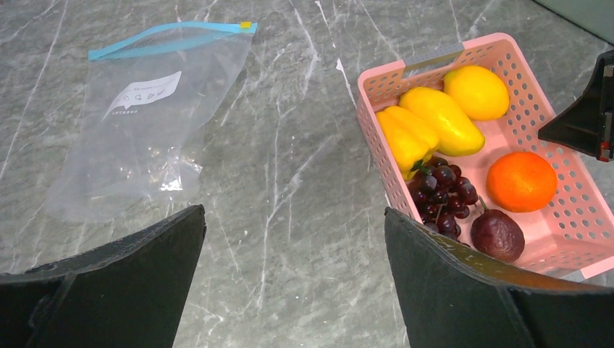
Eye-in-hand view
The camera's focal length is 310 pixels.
Measured from the camera, what are the coordinates of the yellow pepper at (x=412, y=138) along x right, y down, z forward? Please use millimetres.
Answer: (127, -45, 373)
